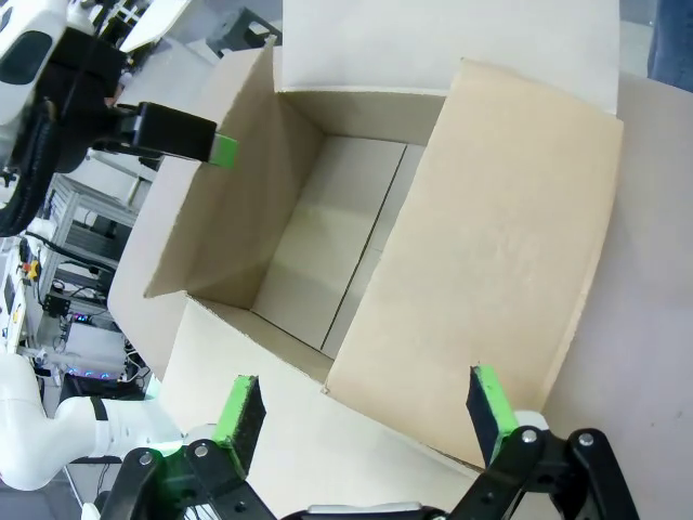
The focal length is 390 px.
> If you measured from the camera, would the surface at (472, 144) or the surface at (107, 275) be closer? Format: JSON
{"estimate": "surface at (472, 144)"}
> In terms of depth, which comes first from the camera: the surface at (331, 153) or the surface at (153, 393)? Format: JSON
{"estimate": "surface at (331, 153)"}
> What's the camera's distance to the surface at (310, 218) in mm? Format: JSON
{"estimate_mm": 462}
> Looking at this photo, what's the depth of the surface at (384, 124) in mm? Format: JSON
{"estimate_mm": 392}
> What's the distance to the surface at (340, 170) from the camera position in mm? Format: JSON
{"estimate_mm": 456}
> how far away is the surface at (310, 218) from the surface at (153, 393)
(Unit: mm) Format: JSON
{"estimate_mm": 552}
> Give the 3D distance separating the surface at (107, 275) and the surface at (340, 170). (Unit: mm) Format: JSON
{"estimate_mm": 1996}
